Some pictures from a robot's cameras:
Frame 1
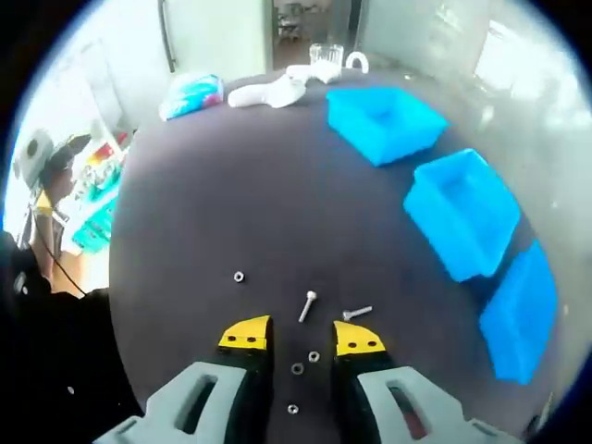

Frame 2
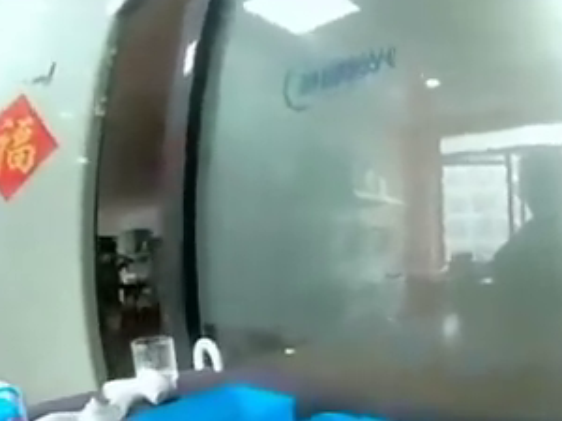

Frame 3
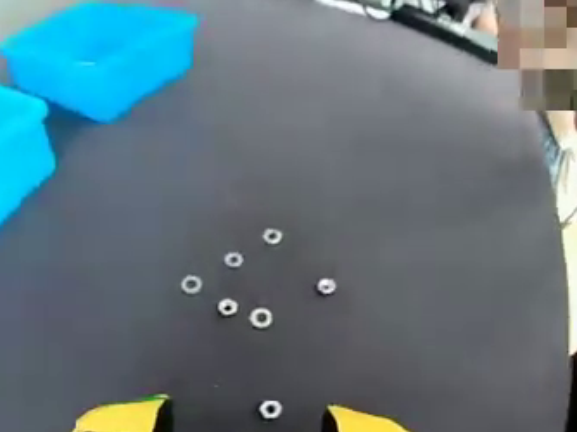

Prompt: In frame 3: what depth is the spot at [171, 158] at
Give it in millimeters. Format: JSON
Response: {"value_mm": 231}

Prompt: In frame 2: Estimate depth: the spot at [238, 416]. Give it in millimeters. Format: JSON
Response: {"value_mm": 468}

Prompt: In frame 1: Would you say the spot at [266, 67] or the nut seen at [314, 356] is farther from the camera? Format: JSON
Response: {"value": "spot at [266, 67]"}

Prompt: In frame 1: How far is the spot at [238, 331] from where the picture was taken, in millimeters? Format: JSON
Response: {"value_mm": 83}

